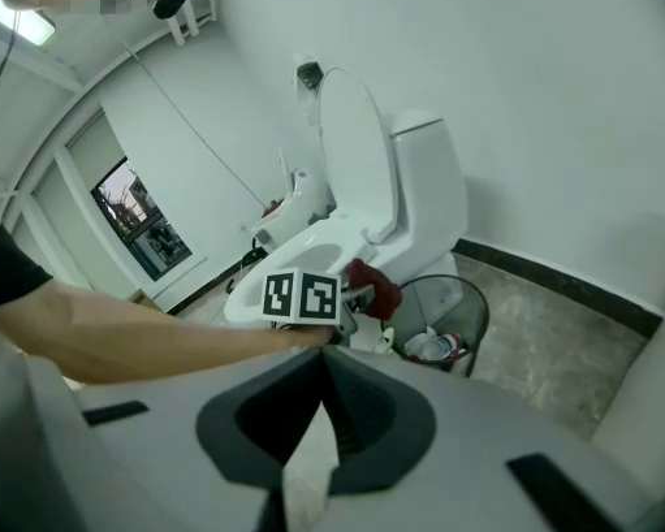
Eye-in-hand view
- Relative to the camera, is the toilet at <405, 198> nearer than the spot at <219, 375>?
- no
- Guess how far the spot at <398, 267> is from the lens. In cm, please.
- Looks like 43.7cm.
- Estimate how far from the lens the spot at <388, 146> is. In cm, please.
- The camera is 34.6cm from the spot at <388, 146>.
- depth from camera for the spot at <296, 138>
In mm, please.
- Maybe 1588mm.
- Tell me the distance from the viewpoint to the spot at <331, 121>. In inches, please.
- 19.4in from the camera.
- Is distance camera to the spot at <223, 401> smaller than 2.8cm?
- no
